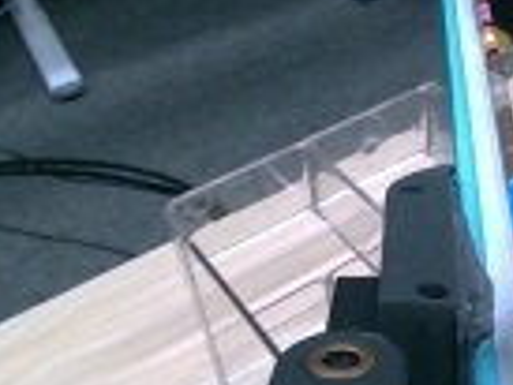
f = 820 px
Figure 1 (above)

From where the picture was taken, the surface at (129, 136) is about 174.1 cm away.
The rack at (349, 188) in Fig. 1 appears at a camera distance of 43.8 cm.
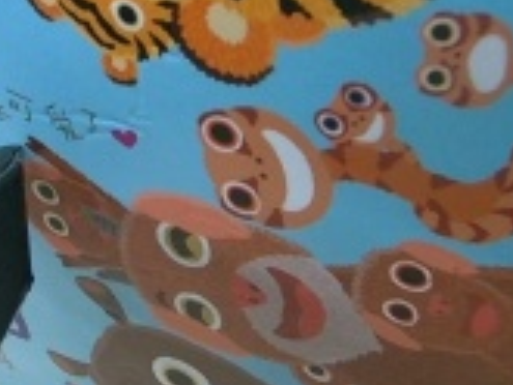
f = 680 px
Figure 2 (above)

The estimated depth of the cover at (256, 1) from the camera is 5.9 cm.
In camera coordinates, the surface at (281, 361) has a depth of 9.4 cm.
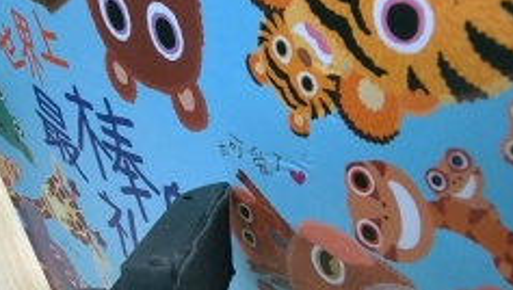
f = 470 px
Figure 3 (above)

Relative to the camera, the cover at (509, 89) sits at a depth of 5.1 cm.
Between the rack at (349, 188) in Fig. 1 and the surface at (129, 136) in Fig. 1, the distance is 134.1 cm.
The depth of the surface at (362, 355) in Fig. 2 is 8.7 cm.
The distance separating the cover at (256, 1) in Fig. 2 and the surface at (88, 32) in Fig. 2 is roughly 2.0 cm.
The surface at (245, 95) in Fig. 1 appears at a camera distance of 178.5 cm.
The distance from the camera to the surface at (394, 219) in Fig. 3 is 6.9 cm.
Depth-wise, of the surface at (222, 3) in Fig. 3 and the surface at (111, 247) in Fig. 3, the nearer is the surface at (222, 3) in Fig. 3.
